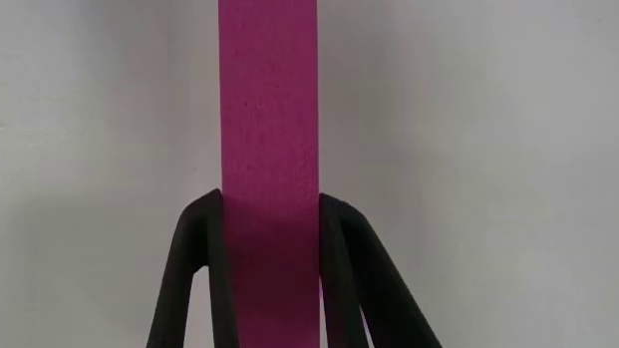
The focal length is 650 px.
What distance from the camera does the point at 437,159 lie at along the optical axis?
0.516 ft

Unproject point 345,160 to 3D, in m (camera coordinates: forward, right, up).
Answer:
(0.154, 0.008, 0.003)

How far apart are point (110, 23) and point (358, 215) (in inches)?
2.89

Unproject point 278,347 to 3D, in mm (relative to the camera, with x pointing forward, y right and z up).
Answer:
(119, -6, -33)

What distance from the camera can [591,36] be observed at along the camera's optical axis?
164 millimetres

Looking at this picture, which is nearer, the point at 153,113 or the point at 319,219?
the point at 319,219

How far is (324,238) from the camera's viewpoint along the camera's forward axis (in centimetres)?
11.6

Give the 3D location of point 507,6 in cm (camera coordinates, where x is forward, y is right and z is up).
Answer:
(16.1, 4.5, 3.8)

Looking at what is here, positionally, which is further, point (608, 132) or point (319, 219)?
point (608, 132)

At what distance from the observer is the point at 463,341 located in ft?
0.520

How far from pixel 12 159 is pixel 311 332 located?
7.9 centimetres

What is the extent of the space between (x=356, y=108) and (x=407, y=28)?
0.022 m

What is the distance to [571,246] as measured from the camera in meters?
0.163

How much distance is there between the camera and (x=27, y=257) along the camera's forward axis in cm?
14.1

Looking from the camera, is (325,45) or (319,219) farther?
(325,45)

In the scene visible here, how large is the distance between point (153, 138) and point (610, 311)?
0.119 meters

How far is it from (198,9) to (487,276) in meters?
0.093

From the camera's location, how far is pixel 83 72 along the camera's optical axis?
5.66 inches

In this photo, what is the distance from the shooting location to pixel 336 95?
0.153 metres

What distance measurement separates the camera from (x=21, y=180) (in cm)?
14.1
